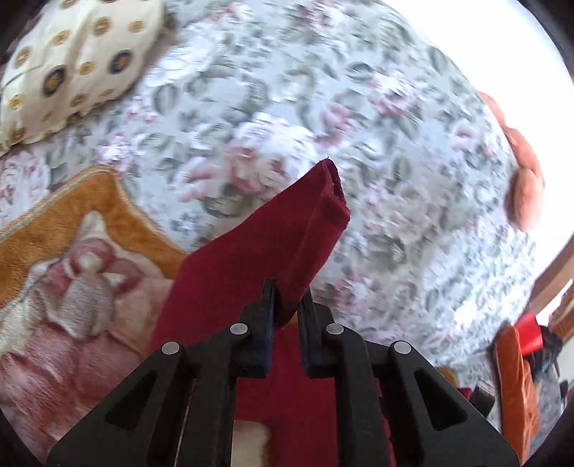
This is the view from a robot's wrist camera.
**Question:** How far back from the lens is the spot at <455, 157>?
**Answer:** The depth is 11.1 inches.

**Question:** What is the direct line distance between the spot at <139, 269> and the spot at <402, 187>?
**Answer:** It's about 16.1 inches.

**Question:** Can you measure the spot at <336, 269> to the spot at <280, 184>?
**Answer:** About 6.1 inches, straight-line.

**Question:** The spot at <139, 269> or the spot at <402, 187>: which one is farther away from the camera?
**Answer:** The spot at <402, 187> sits farther back.

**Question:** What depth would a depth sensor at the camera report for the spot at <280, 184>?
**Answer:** Depth: 11.8 inches.

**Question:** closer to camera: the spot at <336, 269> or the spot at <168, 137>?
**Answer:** the spot at <168, 137>

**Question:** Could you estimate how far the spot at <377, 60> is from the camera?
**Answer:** Close to 9.1 inches.

